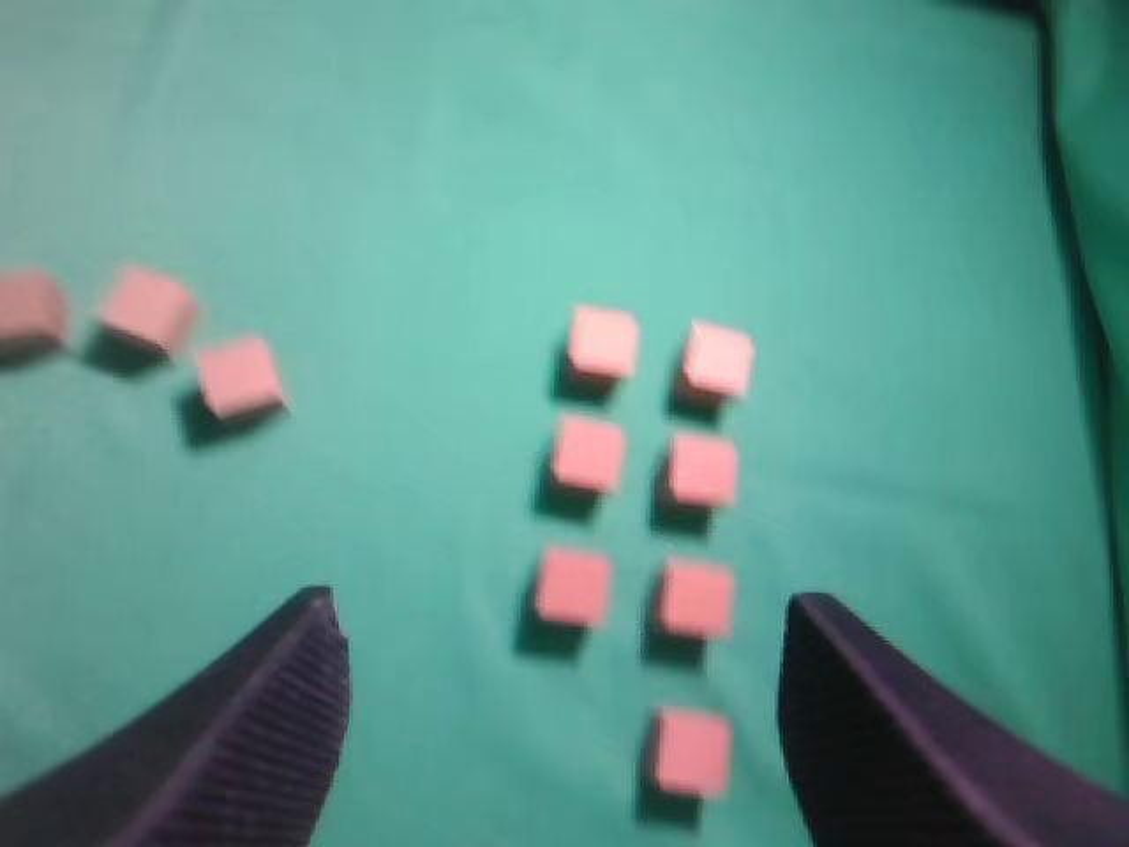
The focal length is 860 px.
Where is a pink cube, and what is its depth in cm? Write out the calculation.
Location: (574, 583)
Endpoints: (538, 581), (609, 593)
Span in pixels = sqrt((609 - 538)^2 + (593 - 581)^2) = 72 px
Actual span ≈ 3.2 cm
Distance = focal length * actual span / span in pixels = 860 * 3.2 / 72 = 38.2 cm
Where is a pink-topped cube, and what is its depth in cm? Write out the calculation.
Location: (590, 450)
Endpoints: (582, 490), (596, 419)
Span in pixels = sqrt((596 - 582)^2 + (490 - 419)^2) = 72 px
Actual span ≈ 3.4 cm
Distance = focal length * actual span / span in pixels = 860 * 3.4 / 72 = 40.6 cm
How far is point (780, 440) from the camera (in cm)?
44.4
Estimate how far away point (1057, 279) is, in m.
0.50
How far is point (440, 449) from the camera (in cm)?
41.9
